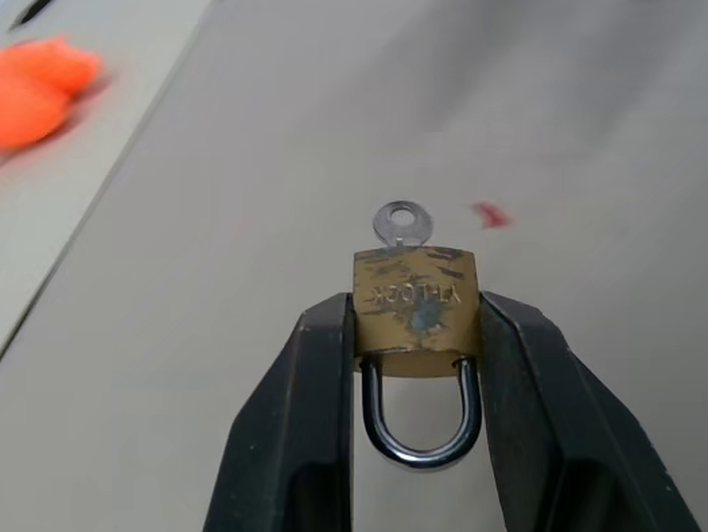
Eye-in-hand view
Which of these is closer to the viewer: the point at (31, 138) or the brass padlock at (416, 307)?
the brass padlock at (416, 307)
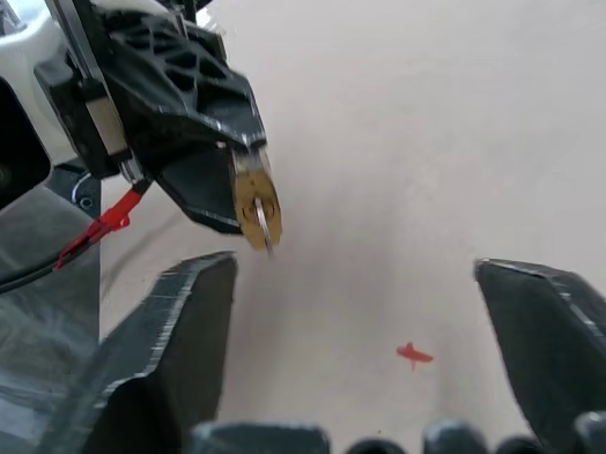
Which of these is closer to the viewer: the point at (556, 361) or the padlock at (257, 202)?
the point at (556, 361)
